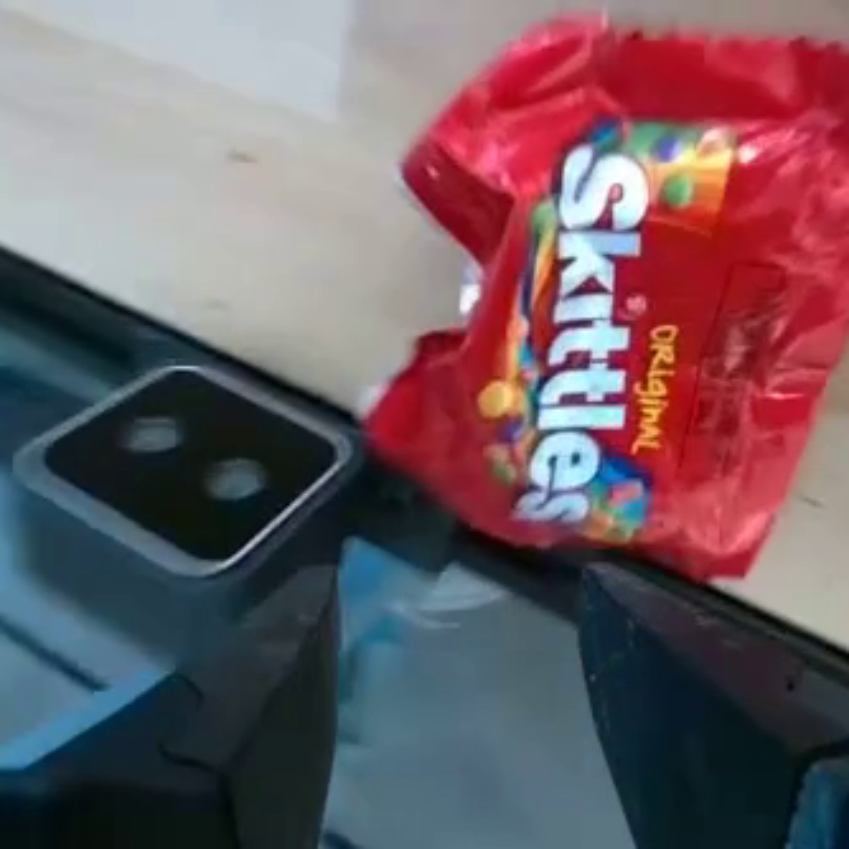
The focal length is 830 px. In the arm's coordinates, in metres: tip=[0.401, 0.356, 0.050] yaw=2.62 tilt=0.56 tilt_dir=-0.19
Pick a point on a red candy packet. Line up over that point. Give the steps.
Red candy packet: pixel (659, 174)
Going straight down, the gripper lands at: (556, 493)
Error right in the picture ≈ 0.007 m
Error up in the picture ≈ 0.048 m
Picture right, in the arm's axes = (cos(yaw), sin(yaw)) = (cos(2.62), sin(2.62)) = (-0.867, 0.498)
Picture up, in the arm's axes = (-sin(yaw), cos(yaw)) = (-0.498, -0.867)
Move = error right · picture right + error up · picture up = 0.007 · (-0.867, 0.498) + 0.048 · (-0.498, -0.867) = (-0.030, -0.038) m
New position = tip + move = (0.401, 0.356) + (-0.030, -0.038) = (0.371, 0.318) m
Distance to move = √((-0.030)² + (-0.038)²) = 0.048 m
Lined up already (within 0.02 m)? 0.048 ≥ 0.02, so no
